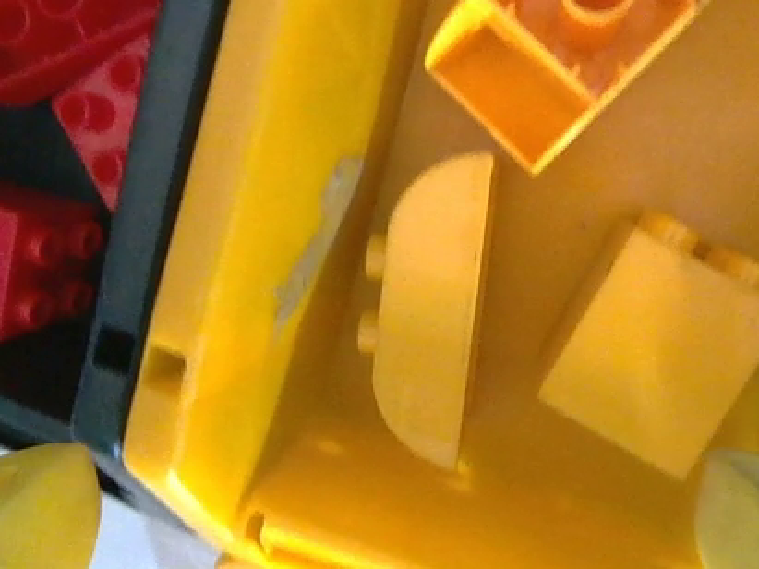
**Question:** Vertical misalignment, gripper frame, to the yellow bin at (263, 148): how much and which way in m? Count down as positive.
**Answer:** -0.034

**Question:** Vertical misalignment, gripper frame, to the black bin at (180, 130): how much and which way in m? Use signs: + is down.
**Answer:** -0.036

**Question:** Looking down the gripper's axis, how far ahead of the tips is the yellow bin at (263, 148) in m?
**Answer:** 0.030

